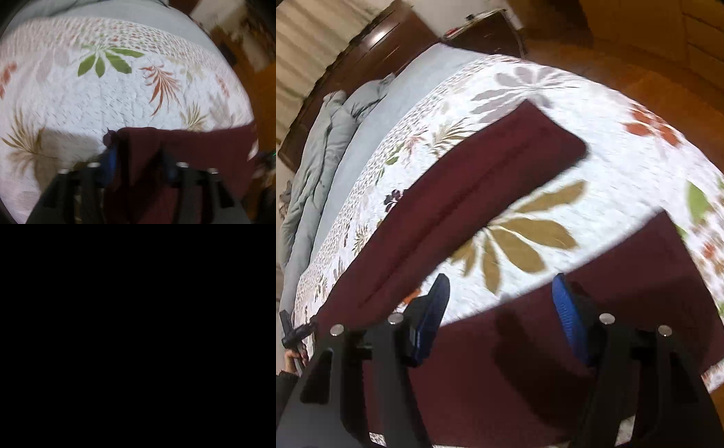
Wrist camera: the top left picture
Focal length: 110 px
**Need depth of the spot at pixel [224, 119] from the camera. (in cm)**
23.3 cm

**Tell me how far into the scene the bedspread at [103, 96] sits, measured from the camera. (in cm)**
12.7 cm

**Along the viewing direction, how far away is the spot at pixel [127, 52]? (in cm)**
17.5 cm

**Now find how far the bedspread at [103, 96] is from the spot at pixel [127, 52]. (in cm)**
11.2 cm

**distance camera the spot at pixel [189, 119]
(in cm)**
17.8 cm

